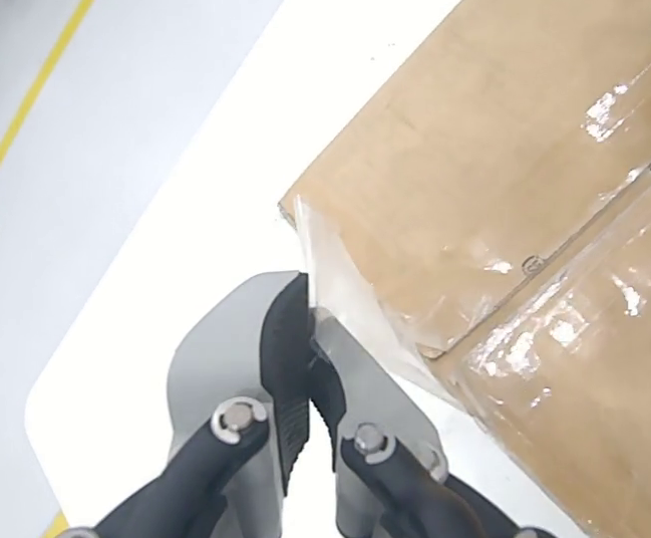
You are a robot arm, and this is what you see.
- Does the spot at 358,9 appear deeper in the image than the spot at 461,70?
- yes
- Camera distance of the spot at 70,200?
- 67.2 in
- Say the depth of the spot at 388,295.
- 8.7 in
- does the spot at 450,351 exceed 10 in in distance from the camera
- no
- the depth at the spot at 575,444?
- 7.0 in
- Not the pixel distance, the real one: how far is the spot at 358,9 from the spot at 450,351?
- 16.4 in
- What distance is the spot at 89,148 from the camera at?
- 67.6 in
